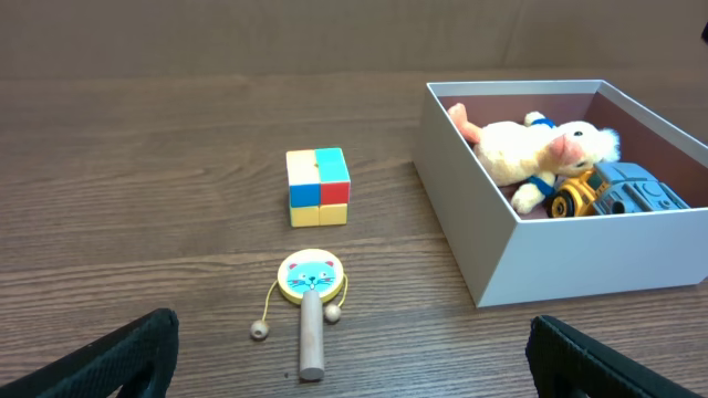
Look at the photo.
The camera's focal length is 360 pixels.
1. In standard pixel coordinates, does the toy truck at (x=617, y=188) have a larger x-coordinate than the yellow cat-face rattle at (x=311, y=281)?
Yes.
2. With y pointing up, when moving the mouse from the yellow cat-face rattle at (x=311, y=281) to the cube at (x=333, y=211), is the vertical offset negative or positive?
Positive.
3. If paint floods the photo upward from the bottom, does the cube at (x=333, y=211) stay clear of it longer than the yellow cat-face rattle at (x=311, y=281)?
Yes.
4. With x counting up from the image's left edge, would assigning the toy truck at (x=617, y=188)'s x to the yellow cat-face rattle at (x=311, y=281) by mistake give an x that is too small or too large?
Too large.
